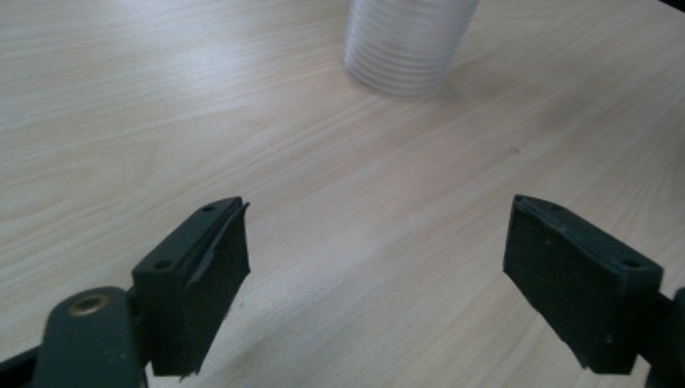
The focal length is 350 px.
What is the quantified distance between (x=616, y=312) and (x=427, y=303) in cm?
8.6

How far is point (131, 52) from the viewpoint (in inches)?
8.29

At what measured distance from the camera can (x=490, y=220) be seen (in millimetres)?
177

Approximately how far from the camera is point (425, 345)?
0.444 feet

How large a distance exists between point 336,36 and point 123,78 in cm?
14.3

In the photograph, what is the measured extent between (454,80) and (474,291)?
0.516 ft

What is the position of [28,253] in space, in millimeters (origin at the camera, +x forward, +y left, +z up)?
(133, 120, -22)

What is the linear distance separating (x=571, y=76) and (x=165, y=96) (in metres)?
0.295

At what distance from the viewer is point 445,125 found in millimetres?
216

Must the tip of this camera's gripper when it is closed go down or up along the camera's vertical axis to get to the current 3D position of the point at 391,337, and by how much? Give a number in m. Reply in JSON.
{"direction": "down", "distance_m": 0.048}

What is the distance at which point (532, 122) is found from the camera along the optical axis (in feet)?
0.763

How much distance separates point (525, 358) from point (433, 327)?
1.50 inches

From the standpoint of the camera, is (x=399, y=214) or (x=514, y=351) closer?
(x=514, y=351)

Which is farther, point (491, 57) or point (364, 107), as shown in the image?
point (491, 57)

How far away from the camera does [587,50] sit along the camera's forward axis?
0.309 meters

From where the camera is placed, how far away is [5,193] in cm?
14.6

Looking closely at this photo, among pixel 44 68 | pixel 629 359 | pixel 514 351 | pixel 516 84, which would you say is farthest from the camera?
pixel 516 84

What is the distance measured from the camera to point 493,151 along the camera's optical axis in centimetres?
20.9

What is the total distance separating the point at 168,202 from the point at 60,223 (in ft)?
0.134

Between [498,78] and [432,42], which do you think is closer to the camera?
[432,42]

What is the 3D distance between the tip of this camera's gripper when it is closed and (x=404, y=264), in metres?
0.051

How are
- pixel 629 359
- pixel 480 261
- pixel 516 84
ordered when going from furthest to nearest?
pixel 516 84
pixel 480 261
pixel 629 359

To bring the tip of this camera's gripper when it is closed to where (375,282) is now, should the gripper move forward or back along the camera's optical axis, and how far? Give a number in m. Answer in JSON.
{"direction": "forward", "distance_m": 0.034}

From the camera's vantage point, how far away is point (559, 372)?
0.449 feet

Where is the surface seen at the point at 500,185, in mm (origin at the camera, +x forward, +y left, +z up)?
(193, -87, 5)

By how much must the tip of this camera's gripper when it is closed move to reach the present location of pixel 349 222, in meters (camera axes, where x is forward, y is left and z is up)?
(0.050, 0.006, -0.006)

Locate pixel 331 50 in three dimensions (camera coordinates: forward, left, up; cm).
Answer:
(24.4, 0.8, 10.0)
